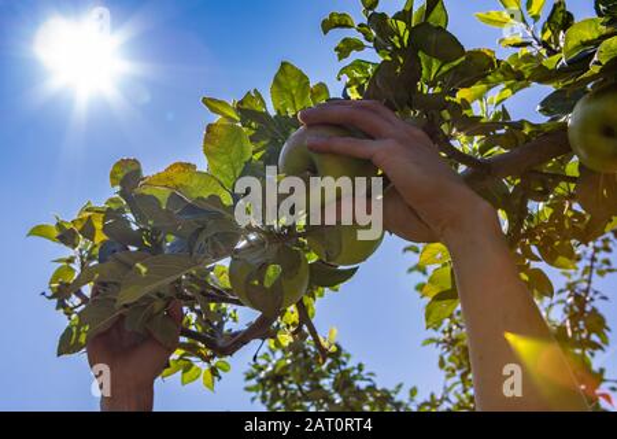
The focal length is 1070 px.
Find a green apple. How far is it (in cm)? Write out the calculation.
Position in the image: (321, 162)
Endpoints: (281, 150), (376, 168)
Size in the image = √((376 − 281)² + (168 − 150)²) = 97 px
Real size ≈ 7.4 cm
Distance = focal length × real size / size in the image = 1070 × 7.4 / 97 = 81.6 cm
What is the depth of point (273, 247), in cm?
85.5
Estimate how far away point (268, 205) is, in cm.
82.1
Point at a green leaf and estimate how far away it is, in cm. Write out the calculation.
Position in the image: (188, 183)
Endpoints: (147, 177), (231, 196)
Size in the image = √((231 − 147)² + (196 − 177)²) = 86 px
Real size ≈ 6.6 cm
Distance = focal length × real size / size in the image = 1070 × 6.6 / 86 = 82.1 cm
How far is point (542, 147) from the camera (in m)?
0.904
